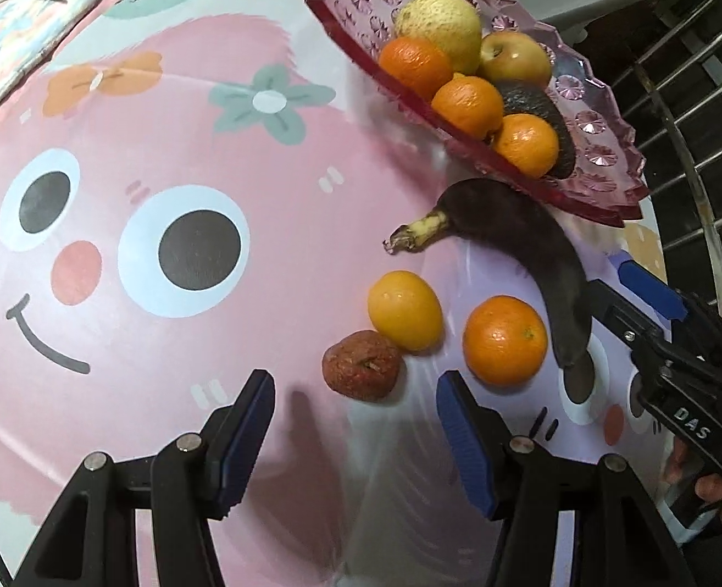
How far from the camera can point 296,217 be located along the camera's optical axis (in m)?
0.166

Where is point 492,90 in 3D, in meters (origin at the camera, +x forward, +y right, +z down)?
(0.143, 0.069, -0.104)

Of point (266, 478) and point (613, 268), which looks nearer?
point (266, 478)

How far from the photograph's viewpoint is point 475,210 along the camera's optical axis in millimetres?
175

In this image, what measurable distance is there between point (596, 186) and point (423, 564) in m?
0.260

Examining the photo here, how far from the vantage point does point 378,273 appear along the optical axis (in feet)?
0.560

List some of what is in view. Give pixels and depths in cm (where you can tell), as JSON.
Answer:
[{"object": "pink cartoon-face cloth", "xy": [178, 228], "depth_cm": 14.7}, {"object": "blackened banana", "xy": [534, 249], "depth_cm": 18.1}, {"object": "pink glass fruit plate", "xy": [605, 156]}, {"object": "small brown wrinkled fruit", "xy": [361, 366], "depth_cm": 13.0}, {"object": "yellow-orange fruit", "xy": [405, 310], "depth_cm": 14.2}]

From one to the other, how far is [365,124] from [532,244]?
126mm

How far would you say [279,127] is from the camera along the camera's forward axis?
17.7cm

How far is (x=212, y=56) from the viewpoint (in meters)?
0.180

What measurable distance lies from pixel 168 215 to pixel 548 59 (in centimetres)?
28.6

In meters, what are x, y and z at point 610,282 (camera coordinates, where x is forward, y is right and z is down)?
(0.232, 0.214, -0.009)

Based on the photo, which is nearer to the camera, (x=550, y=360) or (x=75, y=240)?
(x=75, y=240)

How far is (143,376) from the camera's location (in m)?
0.126

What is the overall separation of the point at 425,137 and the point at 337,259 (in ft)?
0.363

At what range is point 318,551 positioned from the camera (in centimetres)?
12.7

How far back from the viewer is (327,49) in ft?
0.684
